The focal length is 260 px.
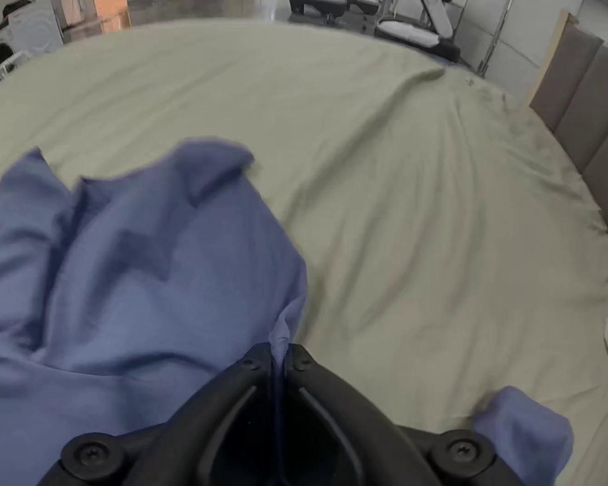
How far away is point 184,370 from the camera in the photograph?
0.359 ft

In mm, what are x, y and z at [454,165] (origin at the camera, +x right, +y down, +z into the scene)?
(165, -82, 246)

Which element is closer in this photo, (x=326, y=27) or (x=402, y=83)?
(x=402, y=83)

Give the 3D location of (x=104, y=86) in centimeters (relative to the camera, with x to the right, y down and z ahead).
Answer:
(-28.9, -23.5, 26.0)

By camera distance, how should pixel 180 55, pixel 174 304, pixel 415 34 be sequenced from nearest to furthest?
pixel 174 304 < pixel 180 55 < pixel 415 34

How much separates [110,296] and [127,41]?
0.67m

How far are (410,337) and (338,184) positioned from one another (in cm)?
12.3

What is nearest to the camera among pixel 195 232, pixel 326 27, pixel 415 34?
pixel 195 232

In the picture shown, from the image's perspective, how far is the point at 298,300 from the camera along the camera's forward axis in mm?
137

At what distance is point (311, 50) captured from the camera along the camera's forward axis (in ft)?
1.25

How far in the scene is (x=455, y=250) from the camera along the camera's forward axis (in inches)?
7.31

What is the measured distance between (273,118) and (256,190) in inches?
4.11

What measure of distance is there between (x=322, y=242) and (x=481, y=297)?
13.1 centimetres

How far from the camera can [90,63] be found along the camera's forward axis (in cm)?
32.6

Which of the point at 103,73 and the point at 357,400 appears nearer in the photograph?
the point at 357,400

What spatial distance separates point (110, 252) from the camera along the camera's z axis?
0.12m

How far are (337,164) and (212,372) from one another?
181mm

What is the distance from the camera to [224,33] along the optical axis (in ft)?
1.35

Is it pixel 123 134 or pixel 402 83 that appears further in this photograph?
pixel 402 83

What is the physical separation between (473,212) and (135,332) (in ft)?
0.91

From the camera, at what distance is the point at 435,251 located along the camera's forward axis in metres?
0.18

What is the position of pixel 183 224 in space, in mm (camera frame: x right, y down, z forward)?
(-74, -11, 147)

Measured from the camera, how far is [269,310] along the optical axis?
0.13 m
